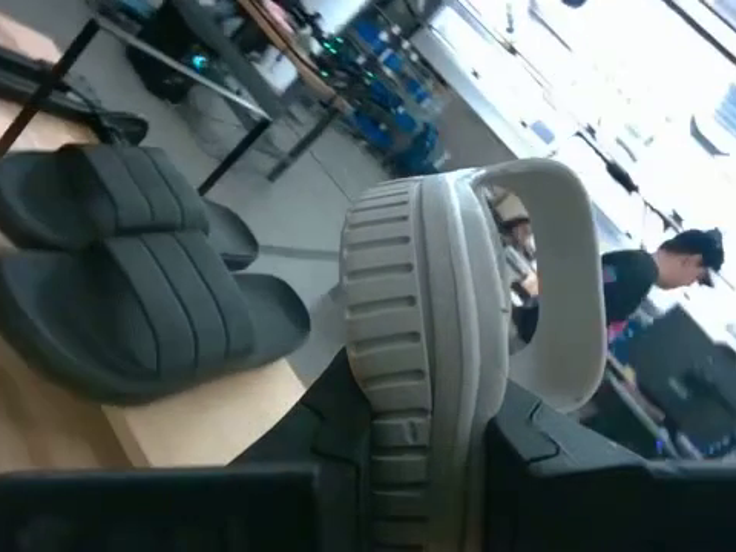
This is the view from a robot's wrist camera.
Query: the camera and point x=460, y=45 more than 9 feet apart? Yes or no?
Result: Yes
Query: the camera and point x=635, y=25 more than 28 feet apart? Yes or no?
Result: No
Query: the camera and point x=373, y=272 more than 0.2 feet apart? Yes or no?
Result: Yes
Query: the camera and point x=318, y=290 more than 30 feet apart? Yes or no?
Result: No
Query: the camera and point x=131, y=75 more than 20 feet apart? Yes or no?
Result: No
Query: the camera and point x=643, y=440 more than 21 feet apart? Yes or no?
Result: No
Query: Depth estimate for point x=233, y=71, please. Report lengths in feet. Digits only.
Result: 10.8
